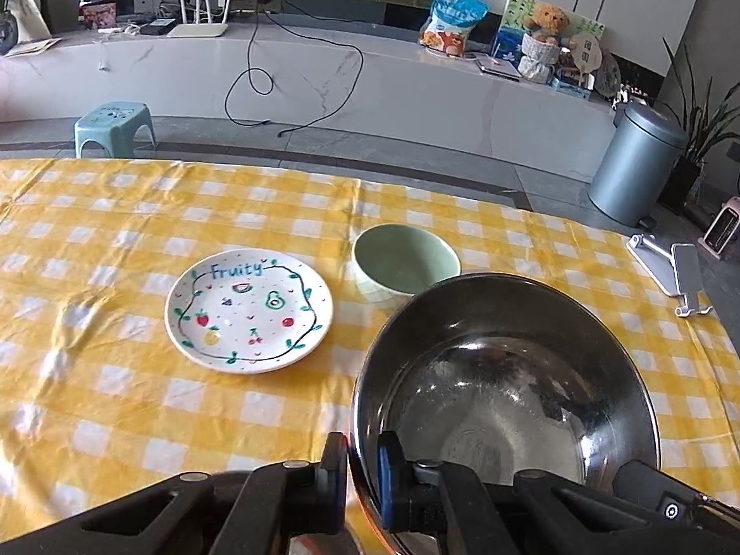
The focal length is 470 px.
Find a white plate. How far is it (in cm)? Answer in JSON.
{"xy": [244, 310], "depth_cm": 40.8}
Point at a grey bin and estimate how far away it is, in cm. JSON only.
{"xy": [648, 141], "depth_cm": 125.1}
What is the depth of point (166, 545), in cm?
6.7
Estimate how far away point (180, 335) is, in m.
0.372
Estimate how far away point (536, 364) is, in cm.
19.7
